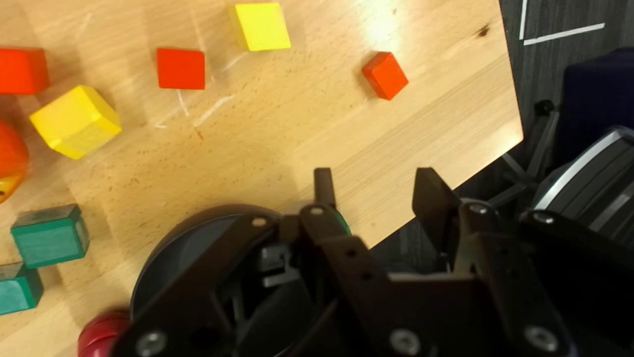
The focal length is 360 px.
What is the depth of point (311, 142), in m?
0.364
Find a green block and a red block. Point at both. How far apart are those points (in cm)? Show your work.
Green block: at (49, 233), depth: about 27.9 cm
Red block: at (181, 62), depth: about 26.5 cm
Gap across the image: about 16.5 cm
Depth gap = 27.9 - 26.5 = 1.4 cm
Straight-line distance = sqrt(gap across the image^2 + depth gap^2) = sqrt(16.5^2 + 1.4^2) = 16.6 cm
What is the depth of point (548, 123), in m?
1.691
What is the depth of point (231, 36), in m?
0.302
